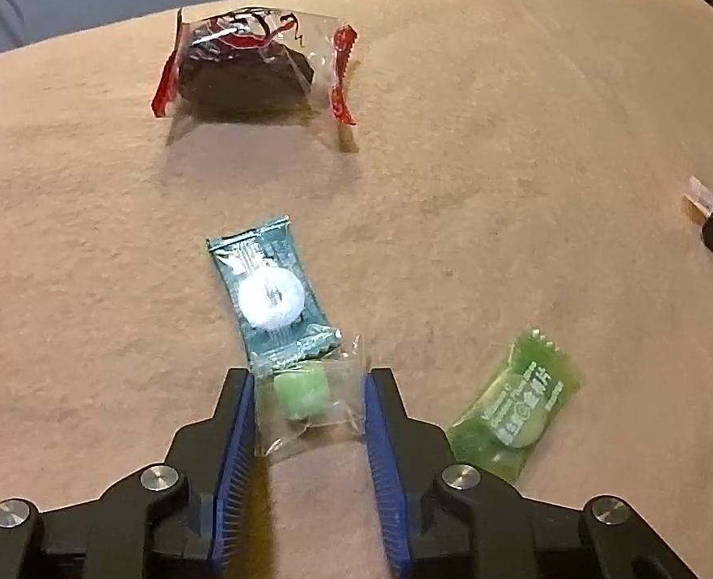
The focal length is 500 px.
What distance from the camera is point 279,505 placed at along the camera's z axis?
115mm

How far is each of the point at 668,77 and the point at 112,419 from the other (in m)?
0.332

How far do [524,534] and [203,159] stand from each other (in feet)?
0.484

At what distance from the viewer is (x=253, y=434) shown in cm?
11.4

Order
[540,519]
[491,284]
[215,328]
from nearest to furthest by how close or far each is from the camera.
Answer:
[540,519] < [215,328] < [491,284]

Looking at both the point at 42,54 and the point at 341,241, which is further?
the point at 42,54

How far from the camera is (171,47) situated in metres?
0.188

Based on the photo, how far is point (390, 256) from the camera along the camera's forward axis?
0.154m

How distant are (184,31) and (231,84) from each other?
0.094ft

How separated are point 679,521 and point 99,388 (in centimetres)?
18.2

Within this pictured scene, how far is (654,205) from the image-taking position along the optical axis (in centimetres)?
18.6

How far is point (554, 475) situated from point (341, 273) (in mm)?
88

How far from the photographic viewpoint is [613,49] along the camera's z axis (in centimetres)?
24.7

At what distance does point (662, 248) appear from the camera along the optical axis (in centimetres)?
17.6

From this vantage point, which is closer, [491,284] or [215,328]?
[215,328]

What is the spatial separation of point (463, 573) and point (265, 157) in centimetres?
14.1

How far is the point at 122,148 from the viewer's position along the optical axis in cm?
15.9

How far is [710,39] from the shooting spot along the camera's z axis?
0.293 m

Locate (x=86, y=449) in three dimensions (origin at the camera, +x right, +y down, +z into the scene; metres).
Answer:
(-0.069, 0.043, 0.112)

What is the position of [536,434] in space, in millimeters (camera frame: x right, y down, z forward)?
(51, 41, 131)

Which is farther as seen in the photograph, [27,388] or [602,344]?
[602,344]

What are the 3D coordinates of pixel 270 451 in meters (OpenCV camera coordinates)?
(-0.021, 0.041, 0.121)

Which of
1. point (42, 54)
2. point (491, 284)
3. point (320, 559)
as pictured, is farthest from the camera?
point (42, 54)
